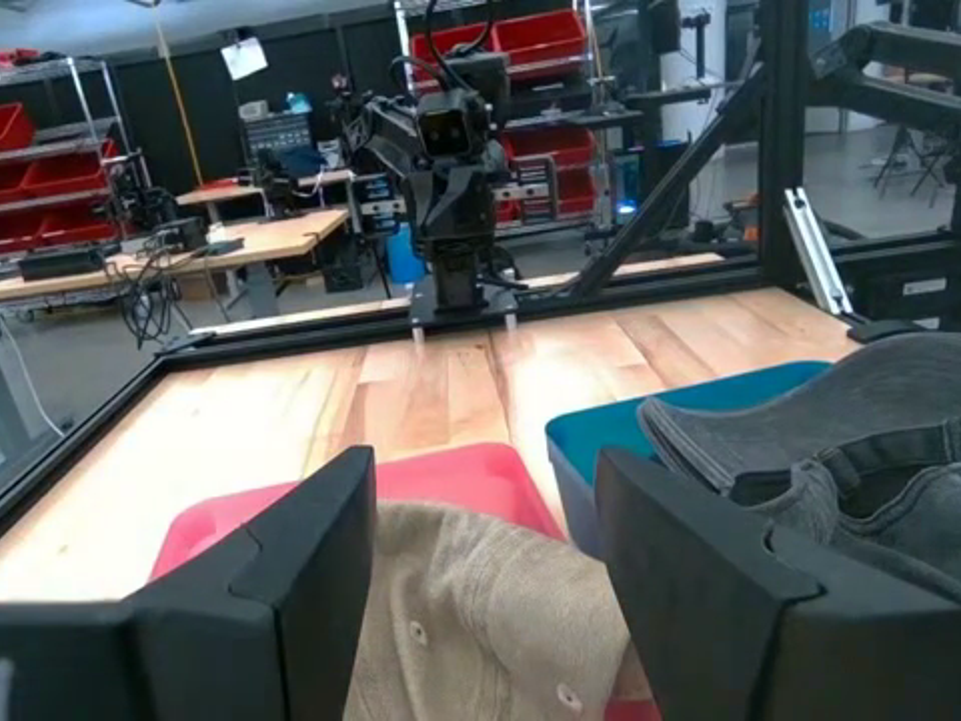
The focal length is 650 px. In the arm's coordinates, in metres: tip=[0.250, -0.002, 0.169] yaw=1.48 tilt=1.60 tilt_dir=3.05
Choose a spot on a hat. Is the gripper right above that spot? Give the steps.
Hat: at (493, 641)
Spot straight below the gripper: below the image
Offset right in the image ≈ -0.003 m
Offset up in the image ≈ 0.070 m
Image right, in the arm's axes = (cos(yaw), sin(yaw)) = (cos(1.48), sin(1.48)) = (0.091, 0.996)
Image up, in the arm's axes = (-sin(yaw), cos(yaw)) = (-0.996, 0.091)
Move = offset right × image right + offset up × image up = -0.003 × (0.091, 0.996) + 0.070 × (-0.996, 0.091) = (-0.070, 0.003) m
Goal = tip + move = (0.250, -0.002) + (-0.070, 0.003) = (0.180, 0.001) m
Distance to move = √((-0.070)² + 0.003²) = 0.070 m
Lined up (within 0.02 m)? 0.070 ≥ 0.02, so no
